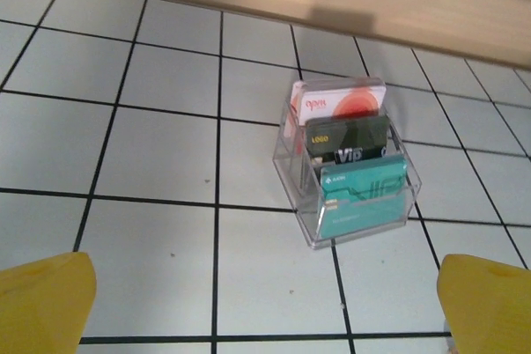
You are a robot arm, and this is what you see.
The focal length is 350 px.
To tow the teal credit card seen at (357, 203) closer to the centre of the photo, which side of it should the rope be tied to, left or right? Left.
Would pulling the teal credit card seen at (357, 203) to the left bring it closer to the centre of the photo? Yes.
